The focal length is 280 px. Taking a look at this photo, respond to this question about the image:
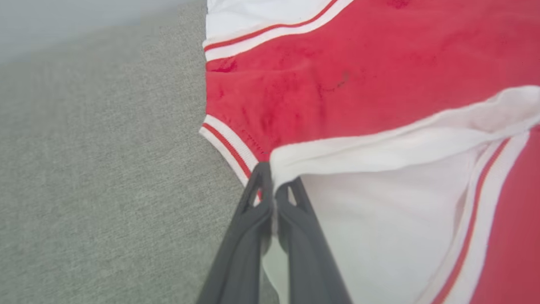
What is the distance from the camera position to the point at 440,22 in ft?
0.740

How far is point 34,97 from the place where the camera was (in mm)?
231

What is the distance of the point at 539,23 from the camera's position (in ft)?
0.712

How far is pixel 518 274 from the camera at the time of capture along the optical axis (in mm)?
130

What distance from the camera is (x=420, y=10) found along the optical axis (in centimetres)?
23.7

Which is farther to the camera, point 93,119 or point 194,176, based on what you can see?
point 93,119

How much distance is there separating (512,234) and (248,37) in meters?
0.218

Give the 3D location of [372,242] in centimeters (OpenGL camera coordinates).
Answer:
(5.3, -4.6, -14.1)

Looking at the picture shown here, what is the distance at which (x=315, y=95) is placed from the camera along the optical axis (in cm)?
19.2

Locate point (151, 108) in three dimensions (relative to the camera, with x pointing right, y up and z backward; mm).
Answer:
(-86, 31, -207)

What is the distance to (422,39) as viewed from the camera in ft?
0.707

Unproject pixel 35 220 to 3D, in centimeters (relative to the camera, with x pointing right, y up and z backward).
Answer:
(-14.0, -4.1, -17.0)

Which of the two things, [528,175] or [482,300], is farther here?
[528,175]

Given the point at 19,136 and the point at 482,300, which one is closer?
the point at 482,300

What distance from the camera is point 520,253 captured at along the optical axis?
134 millimetres

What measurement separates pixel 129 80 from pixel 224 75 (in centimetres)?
8.3

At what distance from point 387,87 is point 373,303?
0.464ft

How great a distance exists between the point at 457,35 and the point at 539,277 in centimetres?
18.3

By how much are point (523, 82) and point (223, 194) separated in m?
0.226

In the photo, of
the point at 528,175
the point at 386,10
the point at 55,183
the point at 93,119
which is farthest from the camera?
the point at 386,10

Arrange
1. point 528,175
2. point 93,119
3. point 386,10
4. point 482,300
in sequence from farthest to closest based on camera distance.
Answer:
1. point 386,10
2. point 93,119
3. point 528,175
4. point 482,300

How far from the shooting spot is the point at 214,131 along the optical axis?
18.1 cm

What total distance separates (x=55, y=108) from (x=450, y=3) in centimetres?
34.9
